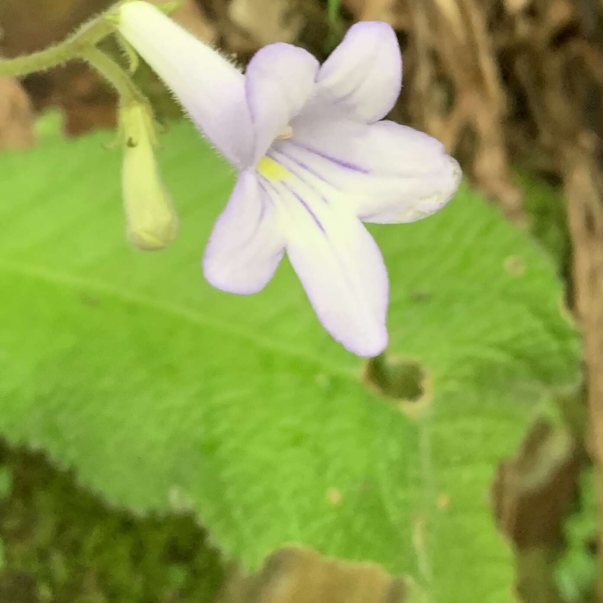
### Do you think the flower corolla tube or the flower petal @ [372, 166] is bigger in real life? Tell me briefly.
I'd go with the flower corolla tube.

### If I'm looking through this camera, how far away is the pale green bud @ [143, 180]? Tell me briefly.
Roughly 0.131 meters.

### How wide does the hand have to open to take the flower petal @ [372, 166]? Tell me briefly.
That'd be about 0.011 meters.

